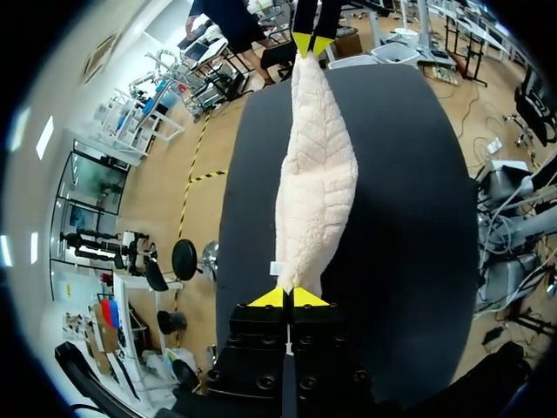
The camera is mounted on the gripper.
From the camera's viewpoint, the closer of the towel at pixel (315,174) and the spot at pixel (439,213) is the towel at pixel (315,174).
The camera's distance to the spot at pixel (367,124) comes out to 39.7cm.
The camera sees the spot at pixel (170,140) at a depth of 239.6cm.
